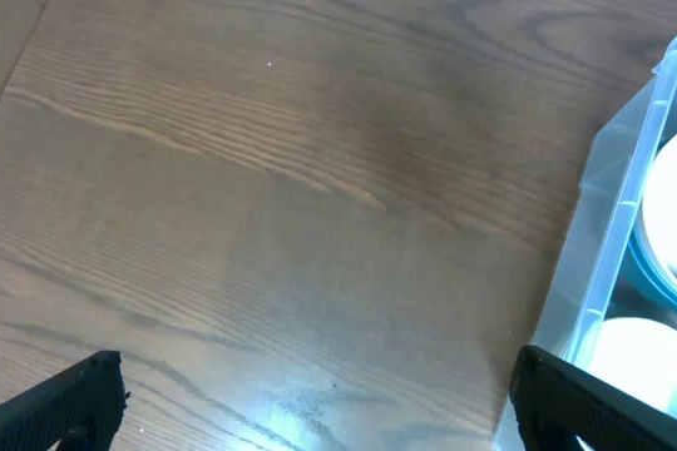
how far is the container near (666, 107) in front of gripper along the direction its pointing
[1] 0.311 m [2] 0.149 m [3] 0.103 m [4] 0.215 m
4
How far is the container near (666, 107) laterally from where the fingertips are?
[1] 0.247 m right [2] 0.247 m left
1
